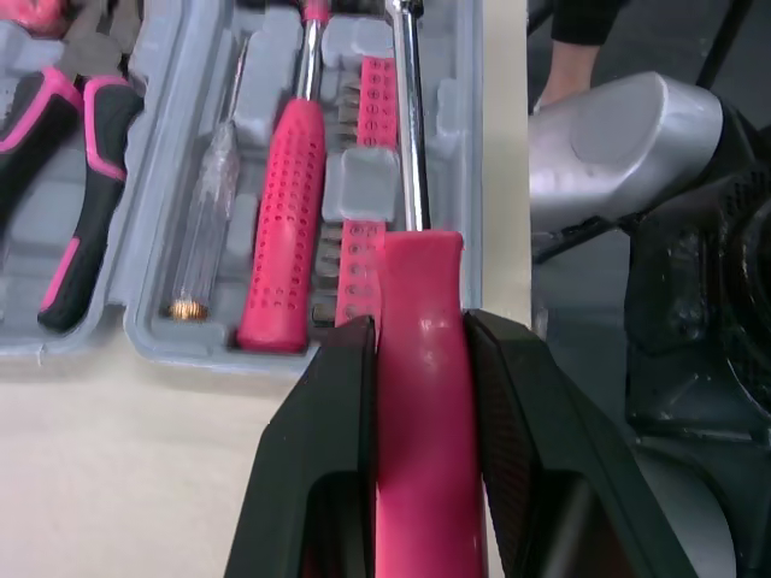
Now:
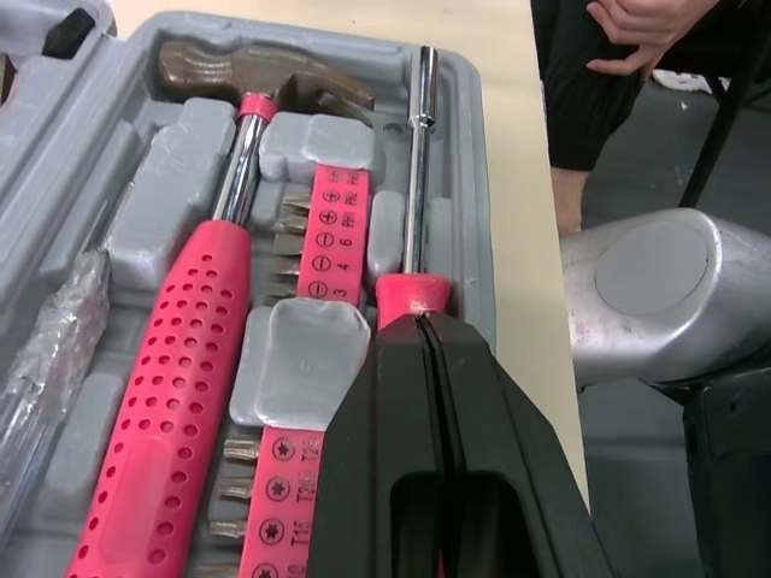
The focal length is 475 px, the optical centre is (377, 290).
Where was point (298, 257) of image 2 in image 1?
[355, 122]
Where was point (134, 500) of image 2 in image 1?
[280, 254]
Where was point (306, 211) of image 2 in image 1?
[358, 90]
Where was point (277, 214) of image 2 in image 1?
[337, 93]
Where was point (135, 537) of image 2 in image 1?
[284, 271]
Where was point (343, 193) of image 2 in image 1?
[382, 76]
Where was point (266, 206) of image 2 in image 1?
[330, 87]
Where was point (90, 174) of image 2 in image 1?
[212, 68]
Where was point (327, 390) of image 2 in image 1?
[378, 199]
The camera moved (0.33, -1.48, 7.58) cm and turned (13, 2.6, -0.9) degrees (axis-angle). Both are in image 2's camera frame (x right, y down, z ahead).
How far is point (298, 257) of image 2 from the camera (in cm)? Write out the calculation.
In image 1: (355, 122)
Lens distortion: small
With the camera's turn undone = (355, 122) rotated by (-13, -2.6, 0.9) degrees = (337, 235)
Shift in x = 337 - 298 = 39 px
Pixels from centre = 337 - 377 = -40 px
Depth = (focal length * move right - pixels from centre * move ahead) / shift = (475 * 0.33 - (-40) * 7.58) / 39 = (156.75 - (-303.2)) / 39 = 459.95 / 39 = 11.8 cm
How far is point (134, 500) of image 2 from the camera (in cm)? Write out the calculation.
In image 1: (280, 254)
Lens distortion: small
With the camera's turn undone = (280, 254) rotated by (-13, -2.6, 0.9) degrees = (256, 361)
Shift in y = 361 - 500 = -139 px
Pixels from centre = 361 - 290 = 71 px
Depth = (focal length * move down - pixels from centre * move ahead) / shift = (475 * (-1.48) - 71 * 7.58) / (-139) = (-703 - 538.18) / (-139) = -1241.18 / (-139) = 8.9 cm
